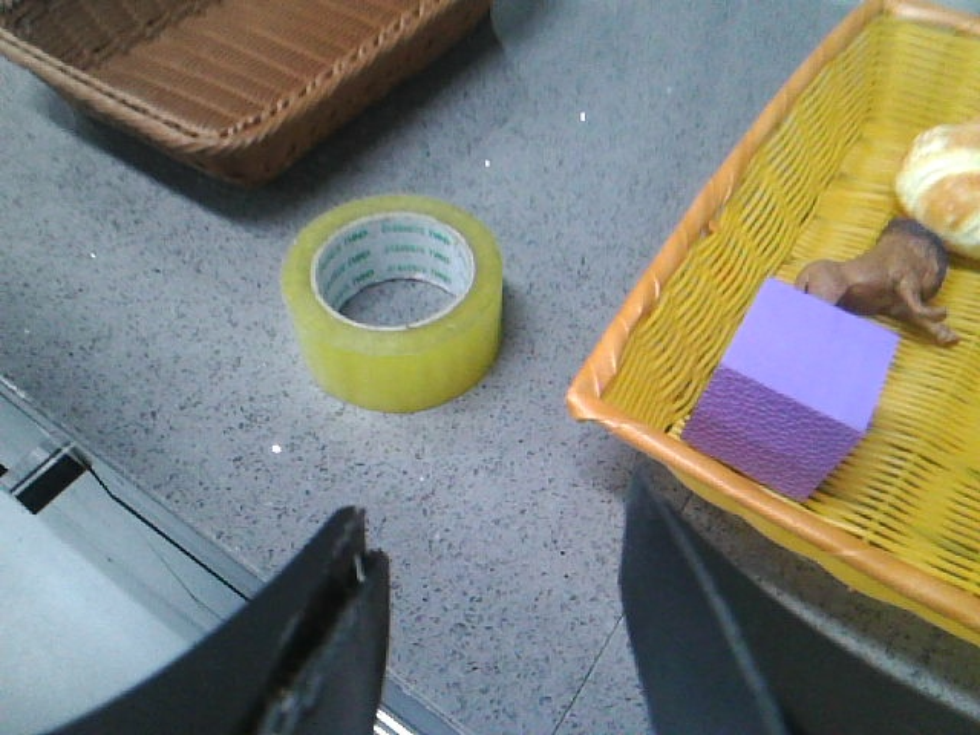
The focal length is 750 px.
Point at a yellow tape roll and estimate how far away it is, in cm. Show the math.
Location: (372, 241)
Opposite edges: (392, 196), (392, 411)
Size in the image = 411 - 196 = 215 px
Real size ≈ 11.7 cm
Distance = focal length × real size / size in the image = 750 × 11.7 / 215 = 40.8 cm
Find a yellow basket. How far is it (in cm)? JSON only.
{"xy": [801, 192], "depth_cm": 44.6}
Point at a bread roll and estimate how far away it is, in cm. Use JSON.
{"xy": [937, 184], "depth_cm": 41.8}
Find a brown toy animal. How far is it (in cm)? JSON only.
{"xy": [896, 276], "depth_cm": 38.8}
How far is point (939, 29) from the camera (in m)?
0.47
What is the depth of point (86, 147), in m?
0.50
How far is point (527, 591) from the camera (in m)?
0.32
